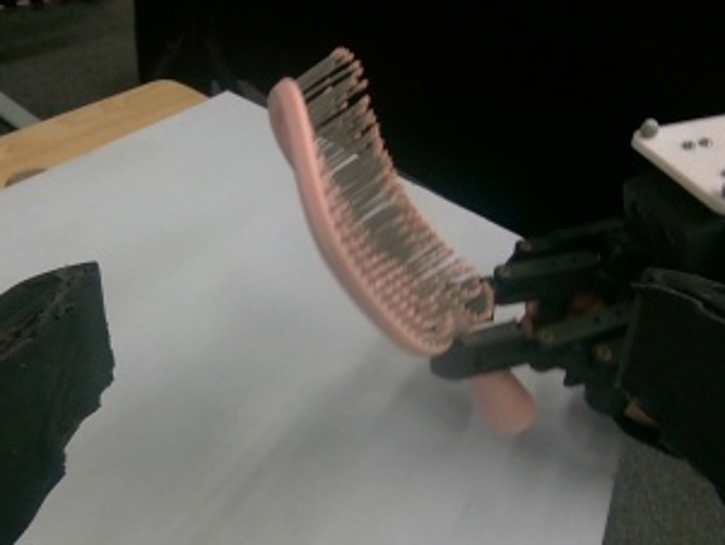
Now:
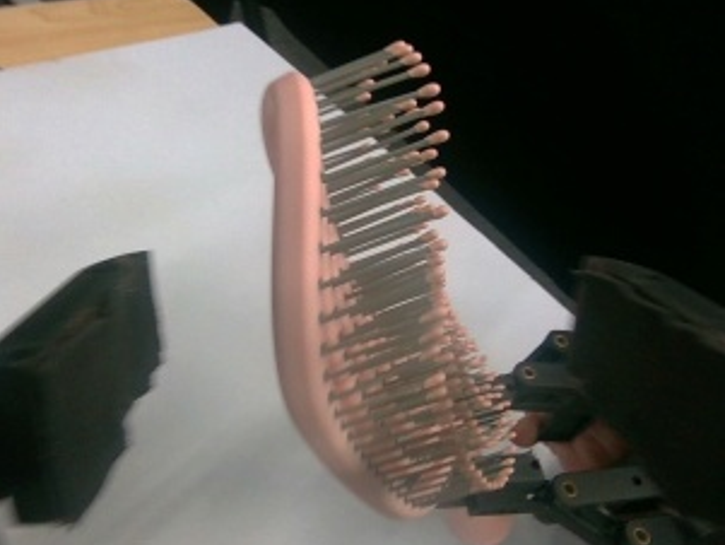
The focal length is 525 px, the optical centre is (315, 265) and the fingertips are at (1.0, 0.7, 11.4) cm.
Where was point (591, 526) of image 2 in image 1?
[570, 359]
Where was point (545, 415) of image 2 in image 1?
[534, 305]
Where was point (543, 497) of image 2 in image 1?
[531, 349]
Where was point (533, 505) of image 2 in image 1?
[525, 355]
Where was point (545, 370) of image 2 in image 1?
[518, 268]
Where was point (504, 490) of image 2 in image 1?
[499, 347]
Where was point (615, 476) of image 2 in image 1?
[585, 319]
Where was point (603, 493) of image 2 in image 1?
[576, 332]
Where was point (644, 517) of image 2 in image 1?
[610, 341]
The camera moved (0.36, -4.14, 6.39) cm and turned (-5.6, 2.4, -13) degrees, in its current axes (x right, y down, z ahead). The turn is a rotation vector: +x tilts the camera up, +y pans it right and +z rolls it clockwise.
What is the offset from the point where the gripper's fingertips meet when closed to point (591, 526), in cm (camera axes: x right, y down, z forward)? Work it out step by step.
Same point in image 1: (570, 359)
Lens distortion: small
With the camera's turn undone = (570, 359) rotated by (5.6, -2.4, 13) degrees = (519, 356)
Shift in y = 356 − 526 = -170 px
Pixels from centre = 356 − 265 = 91 px
Depth = (focal length × move down − pixels from centre × move ahead) / shift = (525 × (-4.14) − 91 × 6.39) / (-170) = (-2173.5 − 581.49) / (-170) = -2754.99 / (-170) = 16.2 cm
Right of the camera = (x − centre x) × depth / focal length = (591 − 315) × 16.2 / 525 = 8.5 cm
Down from the camera = (y − centre y) × depth / focal length = (526 − 265) × 16.2 / 525 = 8.1 cm
From the fingertips = (right, down, depth) − fingertips = (8.5, 8.1, 16.2) − (1.0, 0.7, 11.4) = (7.5, 7.4, 4.8) cm
Between the fingers? no
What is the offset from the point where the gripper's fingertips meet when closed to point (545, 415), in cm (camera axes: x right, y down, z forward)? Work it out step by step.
Same point in image 1: (534, 305)
Lens distortion: small
With the camera's turn undone = (534, 305) rotated by (5.6, -2.4, 13) degrees = (499, 298)
Shift in y = 298 − 415 = -117 px
Pixels from centre = 298 − 265 = 33 px
Depth = (focal length × move down − pixels from centre × move ahead) / shift = (525 × (-4.14) − 33 × 6.39) / (-117) = (-2173.5 − 210.87) / (-117) = -2384.37 / (-117) = 20.4 cm
Right of the camera = (x − centre x) × depth / focal length = (545 − 315) × 20.4 / 525 = 8.9 cm
Down from the camera = (y − centre y) × depth / focal length = (415 − 265) × 20.4 / 525 = 5.8 cm
From the fingertips = (right, down, depth) − fingertips = (8.9, 5.8, 20.4) − (1.0, 0.7, 11.4) = (7.9, 5.1, 9.0) cm
Between the fingers? no
